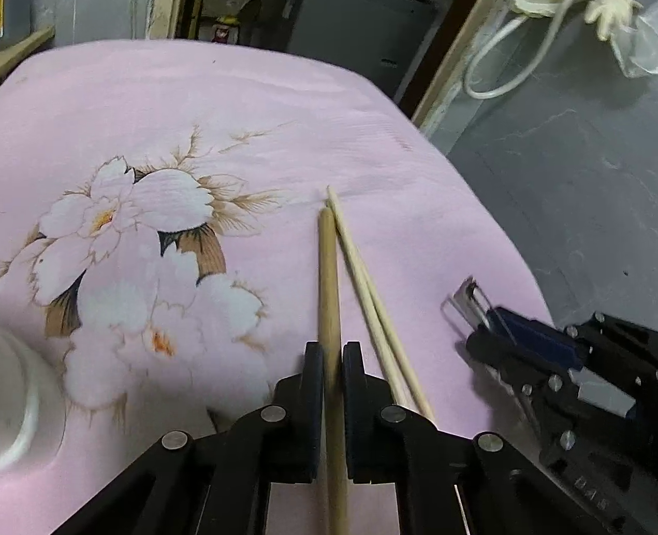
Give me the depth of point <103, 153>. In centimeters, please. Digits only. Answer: 15
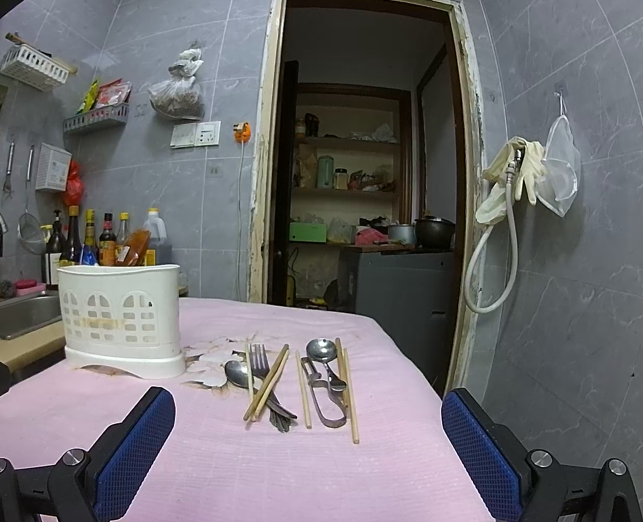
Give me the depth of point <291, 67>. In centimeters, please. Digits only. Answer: 170
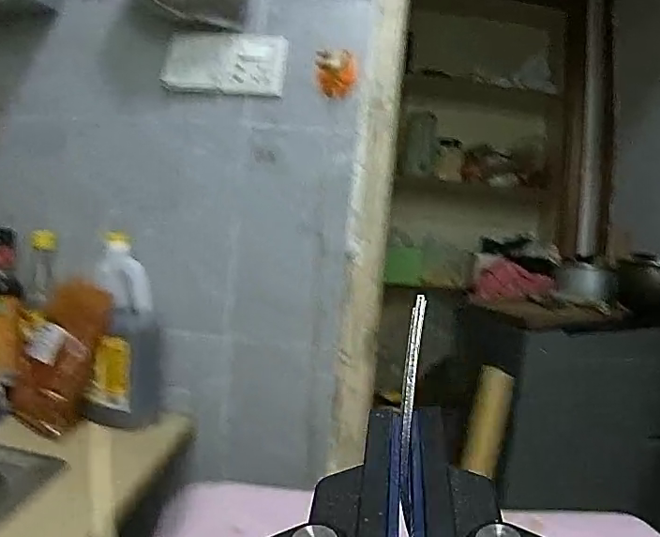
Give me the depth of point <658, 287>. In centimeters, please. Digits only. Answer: 121
